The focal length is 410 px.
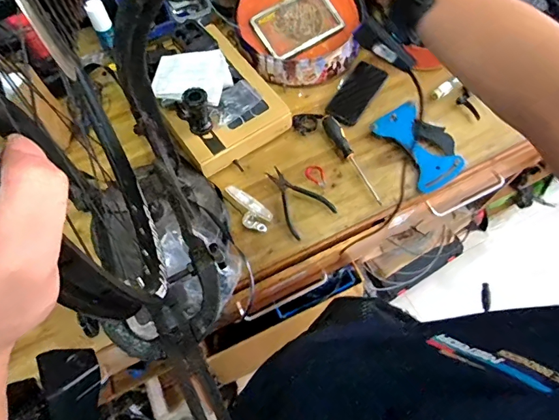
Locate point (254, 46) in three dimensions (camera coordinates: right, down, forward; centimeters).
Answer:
(-5.7, -37.1, 93.3)

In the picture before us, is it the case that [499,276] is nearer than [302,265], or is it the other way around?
[302,265]

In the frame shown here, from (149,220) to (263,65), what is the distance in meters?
0.530

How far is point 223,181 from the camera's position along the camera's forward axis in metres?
0.834

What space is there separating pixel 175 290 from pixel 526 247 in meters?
1.445

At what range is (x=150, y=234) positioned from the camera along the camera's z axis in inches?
20.03

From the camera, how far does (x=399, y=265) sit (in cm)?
118.9

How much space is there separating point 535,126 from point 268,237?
20.47 inches

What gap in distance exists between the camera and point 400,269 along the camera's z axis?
1.202 metres

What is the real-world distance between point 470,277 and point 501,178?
0.657 meters

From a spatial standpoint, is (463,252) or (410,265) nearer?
(410,265)

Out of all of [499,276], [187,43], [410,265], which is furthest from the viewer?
[499,276]

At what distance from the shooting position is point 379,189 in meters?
0.844

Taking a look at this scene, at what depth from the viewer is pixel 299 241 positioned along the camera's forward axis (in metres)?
0.802

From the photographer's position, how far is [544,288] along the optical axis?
4.766 ft

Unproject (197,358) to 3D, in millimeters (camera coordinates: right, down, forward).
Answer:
(-75, 135, 375)

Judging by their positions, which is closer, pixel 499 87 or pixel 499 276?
pixel 499 87

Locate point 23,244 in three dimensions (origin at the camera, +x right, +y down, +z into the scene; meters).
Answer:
(-0.092, 0.012, 0.147)

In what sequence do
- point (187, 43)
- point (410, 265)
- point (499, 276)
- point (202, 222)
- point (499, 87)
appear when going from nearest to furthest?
point (499, 87) < point (202, 222) < point (187, 43) < point (410, 265) < point (499, 276)

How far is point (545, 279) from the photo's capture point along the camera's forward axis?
1423 millimetres

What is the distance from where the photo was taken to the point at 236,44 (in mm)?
974

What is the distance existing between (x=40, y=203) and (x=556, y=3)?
49.54 inches

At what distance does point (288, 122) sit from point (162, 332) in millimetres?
596
